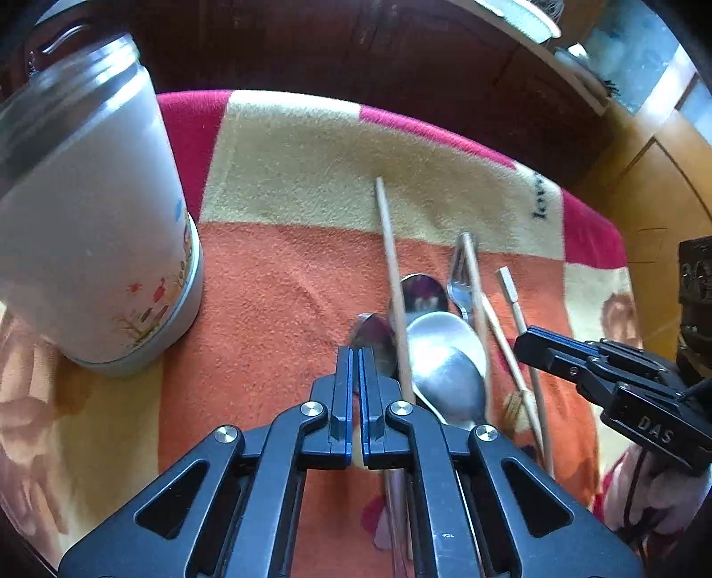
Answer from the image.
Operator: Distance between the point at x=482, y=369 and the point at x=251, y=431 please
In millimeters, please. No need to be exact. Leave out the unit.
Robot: 129
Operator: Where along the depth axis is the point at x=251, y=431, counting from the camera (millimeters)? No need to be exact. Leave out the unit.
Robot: 74
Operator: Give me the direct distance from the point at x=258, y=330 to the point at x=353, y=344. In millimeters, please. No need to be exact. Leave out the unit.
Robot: 50
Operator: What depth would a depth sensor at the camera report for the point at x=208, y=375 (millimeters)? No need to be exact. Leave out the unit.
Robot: 117
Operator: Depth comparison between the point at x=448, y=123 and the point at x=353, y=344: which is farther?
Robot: point at x=448, y=123
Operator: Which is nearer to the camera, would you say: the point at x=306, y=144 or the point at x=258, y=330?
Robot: point at x=258, y=330
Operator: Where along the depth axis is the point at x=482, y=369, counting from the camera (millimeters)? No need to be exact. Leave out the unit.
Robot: 145
